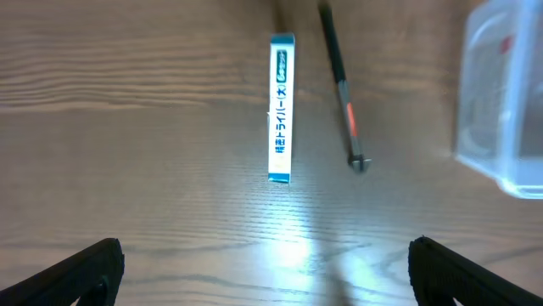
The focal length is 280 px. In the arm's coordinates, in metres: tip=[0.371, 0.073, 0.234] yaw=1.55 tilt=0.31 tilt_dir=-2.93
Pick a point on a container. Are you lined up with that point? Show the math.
Container: pixel (501, 109)
Where the gripper would land: (285, 161)
Error right in the picture ≈ 0.176 m
Error up in the picture ≈ 0.052 m
Picture right, in the arm's axes = (cos(yaw), sin(yaw)) = (cos(1.55), sin(1.55)) = (0.021, 1.000)
Picture up, in the arm's axes = (-sin(yaw), cos(yaw)) = (-1.000, 0.021)
Move = error right × picture right + error up × picture up = 0.176 × (0.021, 1.000) + 0.052 × (-1.000, 0.021) = (-0.048, 0.177) m
New position = tip + move = (0.371, 0.073) + (-0.048, 0.177) = (0.323, 0.250) m
Length of the move = √((-0.048)² + 0.177²) = 0.183 m
Lined up (within 0.02 m)? 0.183 ≥ 0.02, so no
